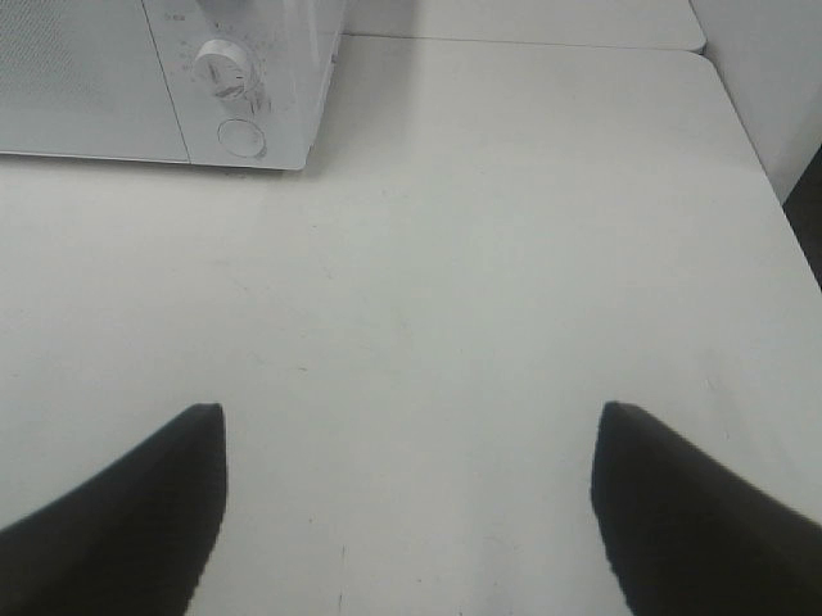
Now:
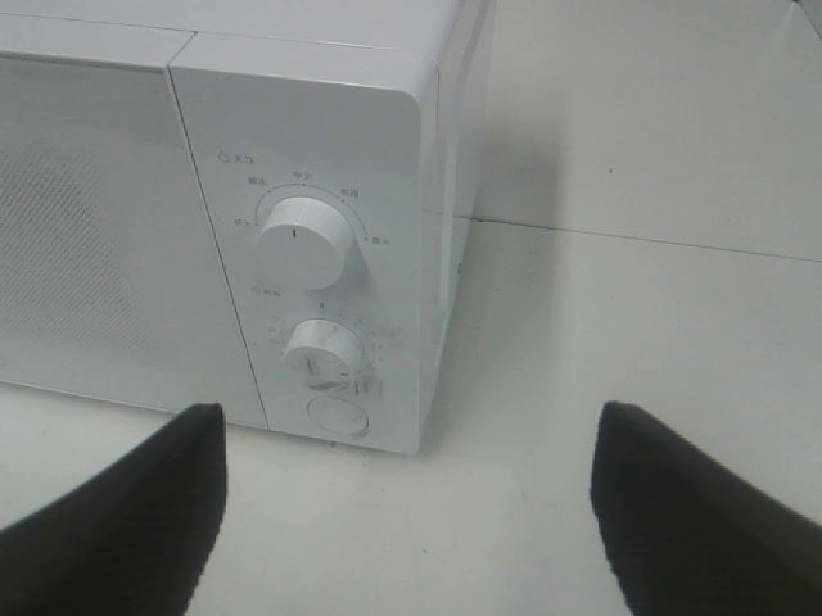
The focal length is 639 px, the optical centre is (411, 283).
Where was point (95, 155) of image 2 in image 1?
out of view
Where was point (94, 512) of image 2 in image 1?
on the gripper
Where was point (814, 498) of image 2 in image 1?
[585, 181]
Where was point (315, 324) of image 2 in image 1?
[214, 42]
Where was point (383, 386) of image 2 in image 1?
[271, 101]
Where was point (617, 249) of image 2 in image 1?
[460, 48]
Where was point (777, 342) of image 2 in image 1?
[573, 98]
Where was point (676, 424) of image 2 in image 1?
[495, 149]
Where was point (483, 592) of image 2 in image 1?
[357, 245]
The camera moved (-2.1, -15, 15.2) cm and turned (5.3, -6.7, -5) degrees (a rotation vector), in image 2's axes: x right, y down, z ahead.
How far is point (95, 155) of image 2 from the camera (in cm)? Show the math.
In image 1: out of view, so can't triangulate
Estimated depth ~ 26.9 cm
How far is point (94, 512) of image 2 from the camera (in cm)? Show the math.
In image 1: it moves with the camera, so can't triangulate
Estimated depth ~ 7.9 cm
